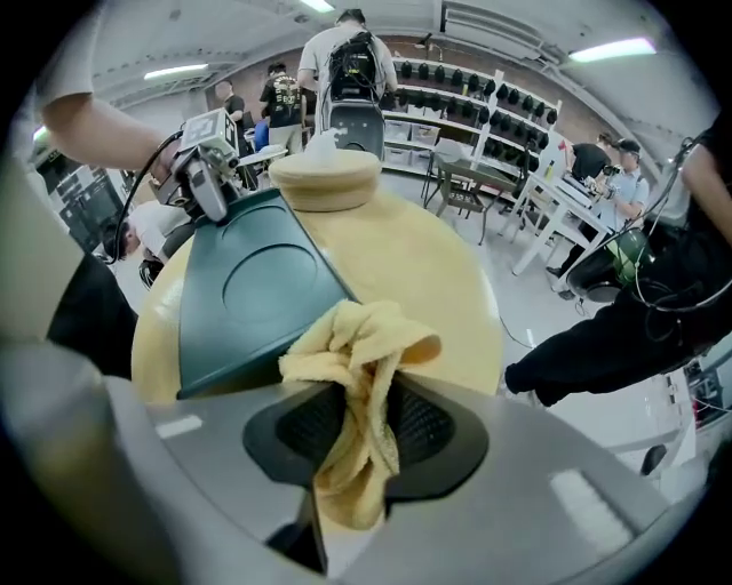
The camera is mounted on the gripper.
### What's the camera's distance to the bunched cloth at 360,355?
3.4 inches

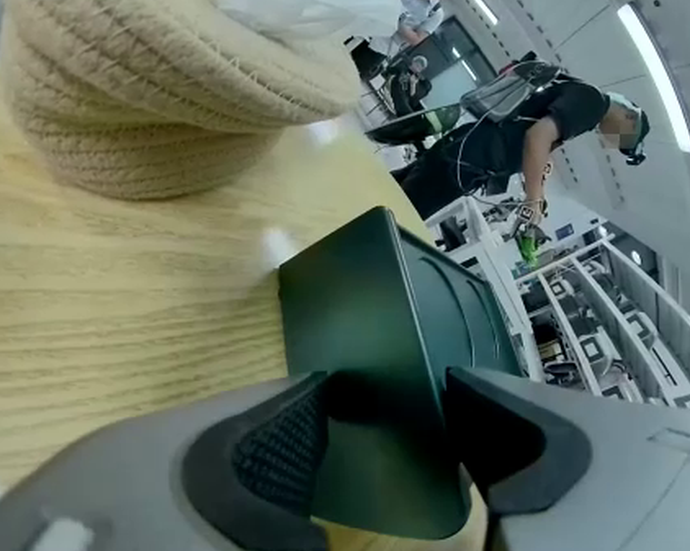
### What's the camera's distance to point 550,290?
83.5 inches

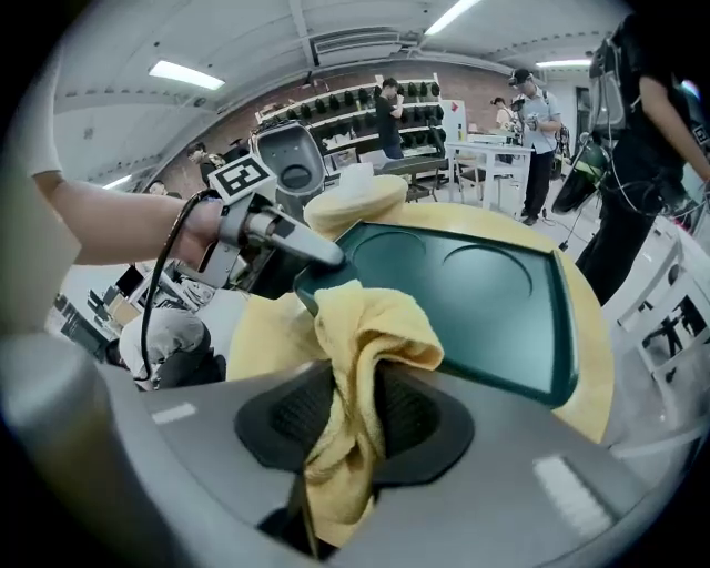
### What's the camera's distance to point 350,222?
12.1 inches

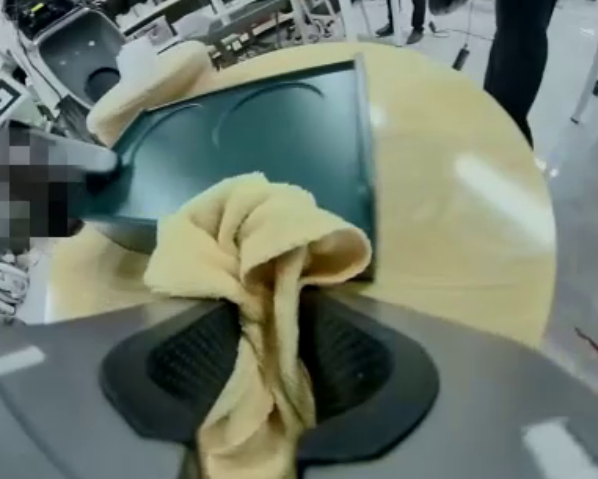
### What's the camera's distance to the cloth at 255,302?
4.0 inches

